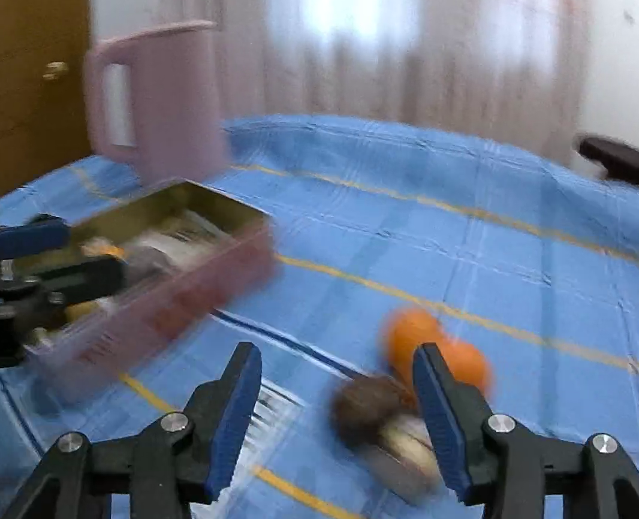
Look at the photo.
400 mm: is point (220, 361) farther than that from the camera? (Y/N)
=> N
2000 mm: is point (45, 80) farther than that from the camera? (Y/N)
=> N
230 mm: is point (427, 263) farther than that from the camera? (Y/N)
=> Y
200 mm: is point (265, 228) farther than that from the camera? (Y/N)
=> Y
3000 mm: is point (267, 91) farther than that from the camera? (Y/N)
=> N
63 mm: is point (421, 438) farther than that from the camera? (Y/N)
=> Y
